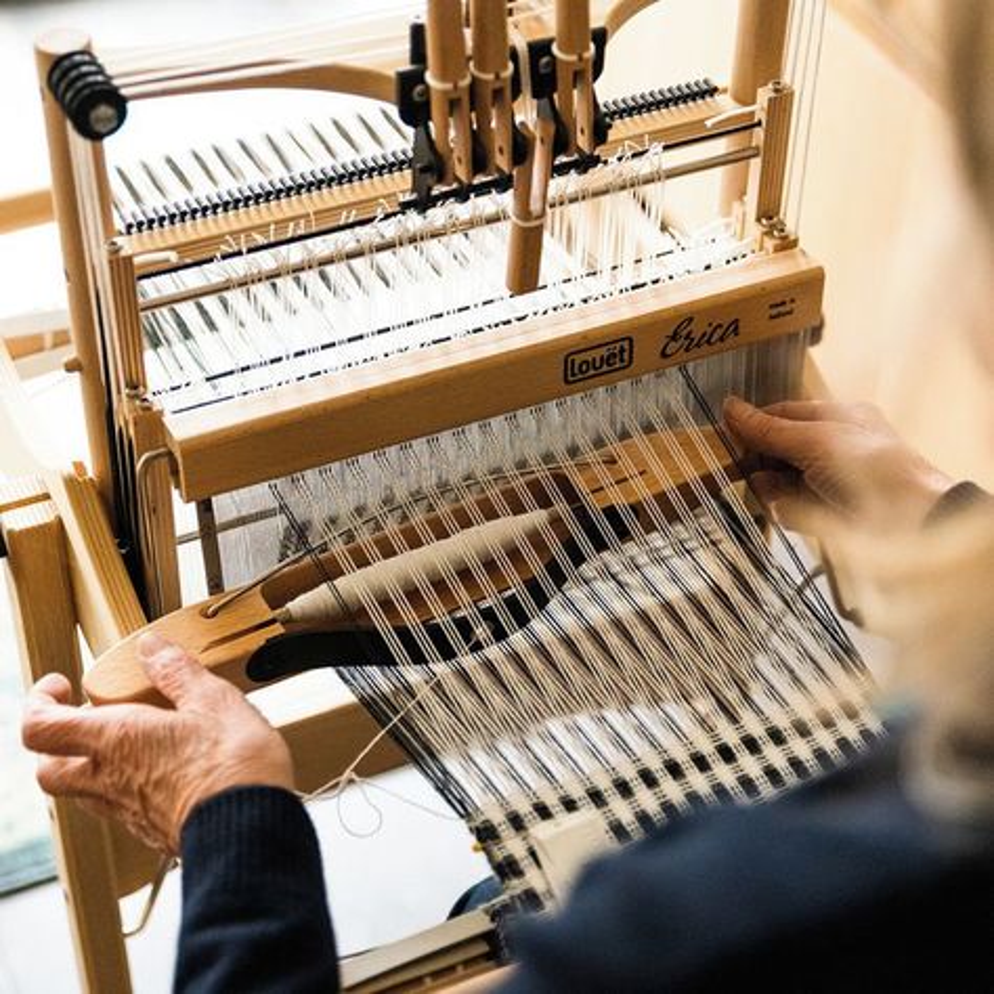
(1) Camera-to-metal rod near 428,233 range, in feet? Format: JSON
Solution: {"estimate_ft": 4.9}
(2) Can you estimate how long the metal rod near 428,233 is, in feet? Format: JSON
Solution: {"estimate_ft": 1.1}
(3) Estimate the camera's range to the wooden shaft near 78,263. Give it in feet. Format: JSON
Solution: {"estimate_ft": 4.6}
